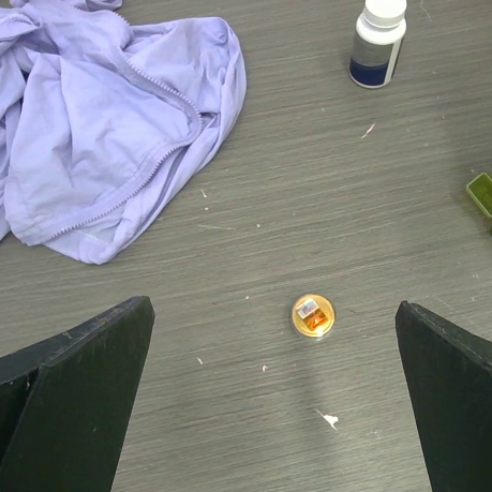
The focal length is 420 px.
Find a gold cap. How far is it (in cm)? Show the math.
Pixel: (313, 315)
Opposite edges: (313, 294), (313, 337)
Size in pixels = 337 - 294 = 43 px
Actual size ≈ 3.7 cm
Distance from the camera = focal length * actual size / size in pixels = 420 * 3.7 / 43 = 36.1 cm
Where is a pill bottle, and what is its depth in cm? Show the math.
Pixel: (379, 27)
Opposite edges: (354, 39), (400, 46)
Size in pixels = sqrt((400 - 354)^2 + (46 - 39)^2) = 47 px
Actual size ≈ 4.6 cm
Distance from the camera = focal length * actual size / size in pixels = 420 * 4.6 / 47 = 41.1 cm
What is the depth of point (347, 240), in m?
0.40
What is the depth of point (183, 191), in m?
0.43
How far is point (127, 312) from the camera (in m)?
0.12
